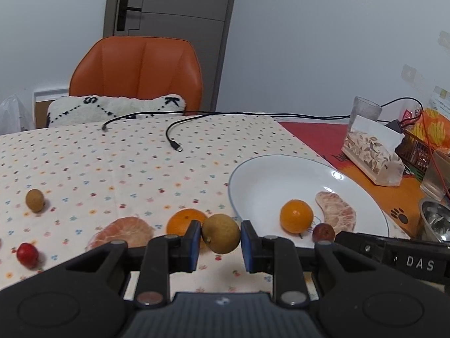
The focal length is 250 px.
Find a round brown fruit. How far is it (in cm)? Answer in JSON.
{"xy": [220, 231], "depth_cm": 14.2}
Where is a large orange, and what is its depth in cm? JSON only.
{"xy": [295, 214], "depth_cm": 25.2}
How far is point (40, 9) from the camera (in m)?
0.956
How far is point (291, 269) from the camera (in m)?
0.077
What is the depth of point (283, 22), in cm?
113.3
